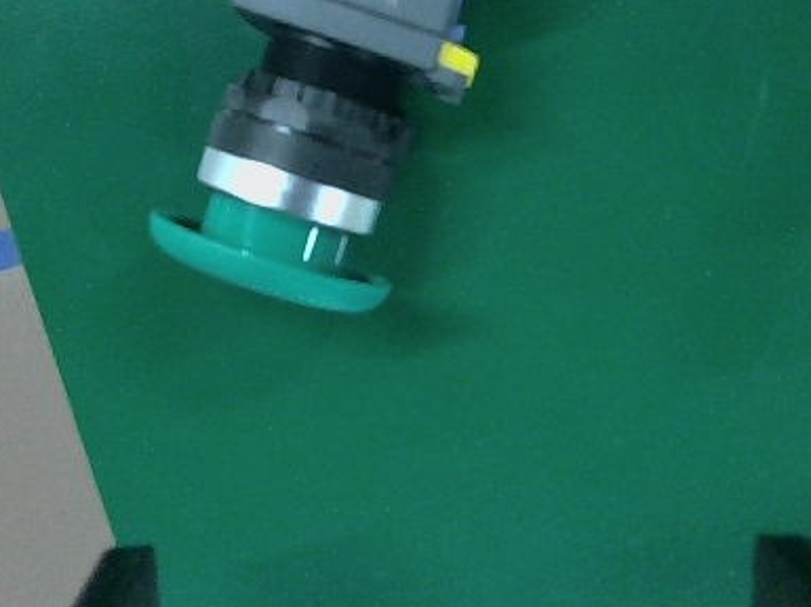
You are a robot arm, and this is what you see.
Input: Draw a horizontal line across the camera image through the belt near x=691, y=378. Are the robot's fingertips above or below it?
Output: below
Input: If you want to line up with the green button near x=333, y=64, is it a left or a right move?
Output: left
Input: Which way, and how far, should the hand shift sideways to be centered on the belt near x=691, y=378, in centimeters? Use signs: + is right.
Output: +4
